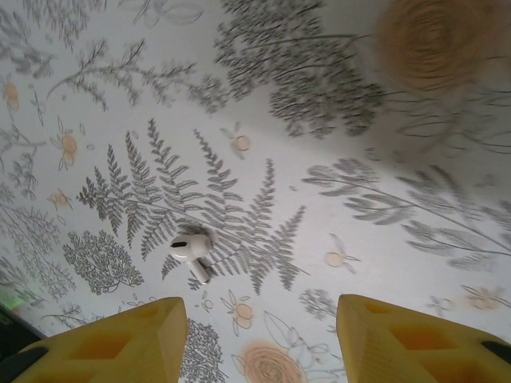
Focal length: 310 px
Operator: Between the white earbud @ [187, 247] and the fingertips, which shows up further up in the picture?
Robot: the white earbud @ [187, 247]
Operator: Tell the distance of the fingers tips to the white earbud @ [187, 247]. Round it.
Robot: 4 inches
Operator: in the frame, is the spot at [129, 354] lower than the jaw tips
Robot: yes
